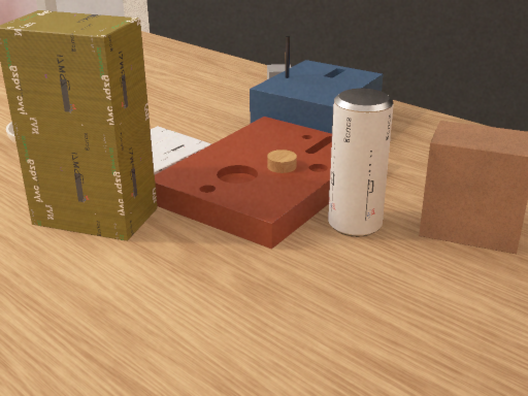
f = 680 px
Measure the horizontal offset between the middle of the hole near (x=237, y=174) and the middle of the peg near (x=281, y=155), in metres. 0.050 metres
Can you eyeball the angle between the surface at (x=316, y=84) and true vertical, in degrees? 90 deg
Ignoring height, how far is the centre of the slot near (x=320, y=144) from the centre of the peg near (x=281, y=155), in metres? 0.073 metres
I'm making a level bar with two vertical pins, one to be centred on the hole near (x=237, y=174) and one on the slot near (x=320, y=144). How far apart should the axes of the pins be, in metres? 0.119 metres
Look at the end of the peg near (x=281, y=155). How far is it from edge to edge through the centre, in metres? 0.031 metres
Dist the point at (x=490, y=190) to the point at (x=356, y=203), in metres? 0.120 metres
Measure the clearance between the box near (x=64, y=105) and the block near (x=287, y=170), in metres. 0.004 metres
